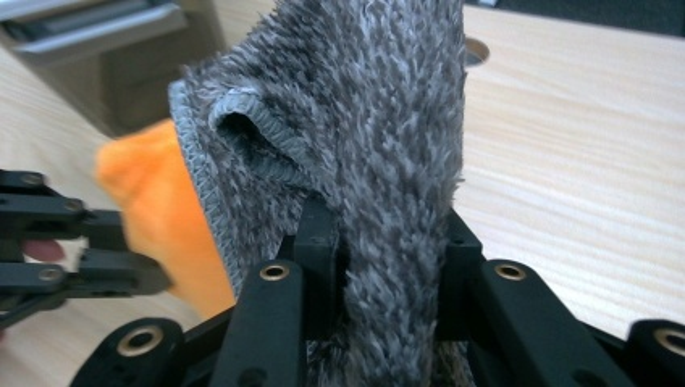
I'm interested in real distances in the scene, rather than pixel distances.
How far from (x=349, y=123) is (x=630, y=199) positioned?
259 millimetres

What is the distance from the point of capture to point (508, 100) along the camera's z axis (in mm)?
301

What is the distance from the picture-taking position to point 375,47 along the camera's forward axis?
6.9cm

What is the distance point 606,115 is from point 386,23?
0.989 feet

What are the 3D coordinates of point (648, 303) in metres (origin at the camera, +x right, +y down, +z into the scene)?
(0.176, 0.064, 0.200)

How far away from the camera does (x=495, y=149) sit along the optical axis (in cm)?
27.2

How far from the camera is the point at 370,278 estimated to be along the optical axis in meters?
0.070

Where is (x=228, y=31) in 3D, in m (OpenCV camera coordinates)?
(-0.128, -0.183, 0.394)

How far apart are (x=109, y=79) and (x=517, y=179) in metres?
0.306

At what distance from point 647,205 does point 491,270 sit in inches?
9.47

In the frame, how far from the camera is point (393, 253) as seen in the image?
6.9 centimetres

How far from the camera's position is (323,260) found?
7.4cm

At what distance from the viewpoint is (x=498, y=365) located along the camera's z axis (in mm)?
60

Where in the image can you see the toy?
(152,194)

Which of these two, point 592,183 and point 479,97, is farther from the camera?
point 479,97

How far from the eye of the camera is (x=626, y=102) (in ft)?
0.954

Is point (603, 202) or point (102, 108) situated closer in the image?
point (603, 202)

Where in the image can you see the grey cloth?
[388, 121]

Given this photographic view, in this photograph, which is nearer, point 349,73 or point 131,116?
point 349,73
